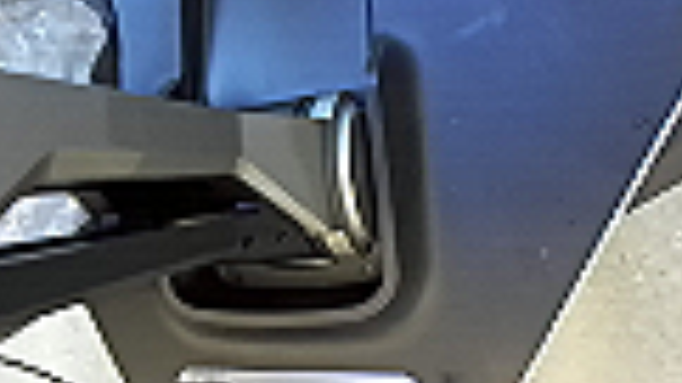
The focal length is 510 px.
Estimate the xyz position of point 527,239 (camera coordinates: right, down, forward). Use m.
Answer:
(0.130, 0.034, 0.357)

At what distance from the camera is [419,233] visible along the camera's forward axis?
36.8 centimetres

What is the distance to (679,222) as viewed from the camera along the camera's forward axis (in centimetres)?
59.5

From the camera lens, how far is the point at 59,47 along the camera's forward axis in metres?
0.358

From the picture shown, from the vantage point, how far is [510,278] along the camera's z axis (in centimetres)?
35.8

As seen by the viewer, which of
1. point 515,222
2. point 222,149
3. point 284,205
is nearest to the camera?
point 222,149

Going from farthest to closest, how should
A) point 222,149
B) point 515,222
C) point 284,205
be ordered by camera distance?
point 515,222 → point 284,205 → point 222,149

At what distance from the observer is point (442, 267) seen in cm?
36.6

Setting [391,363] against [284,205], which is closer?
[284,205]

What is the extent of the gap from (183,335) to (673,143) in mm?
433

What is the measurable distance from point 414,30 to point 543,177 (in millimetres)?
149

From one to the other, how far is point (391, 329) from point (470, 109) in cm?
17.2

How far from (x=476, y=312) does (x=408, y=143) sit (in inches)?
5.17

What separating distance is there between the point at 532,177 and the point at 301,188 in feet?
0.544

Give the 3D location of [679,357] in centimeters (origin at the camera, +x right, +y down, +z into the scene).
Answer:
(39.5, 19.5, 59.5)

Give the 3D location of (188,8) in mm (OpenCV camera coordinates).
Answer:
(-118, -143, 393)

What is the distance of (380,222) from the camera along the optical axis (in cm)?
36.6

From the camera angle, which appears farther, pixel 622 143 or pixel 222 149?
pixel 622 143

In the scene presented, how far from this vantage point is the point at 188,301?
0.437 meters

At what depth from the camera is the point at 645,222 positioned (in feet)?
1.988

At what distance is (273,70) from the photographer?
1.338 feet

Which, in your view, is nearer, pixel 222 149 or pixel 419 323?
pixel 222 149

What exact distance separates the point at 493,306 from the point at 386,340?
0.081 m
